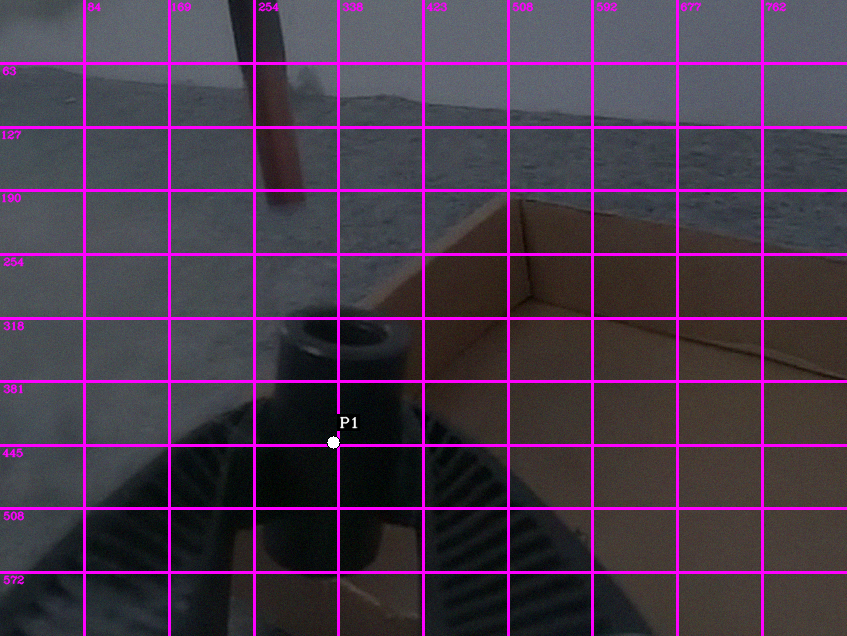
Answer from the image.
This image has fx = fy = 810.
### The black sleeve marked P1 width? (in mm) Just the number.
19

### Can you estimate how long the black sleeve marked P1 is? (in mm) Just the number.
38

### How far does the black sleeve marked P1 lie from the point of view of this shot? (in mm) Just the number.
108

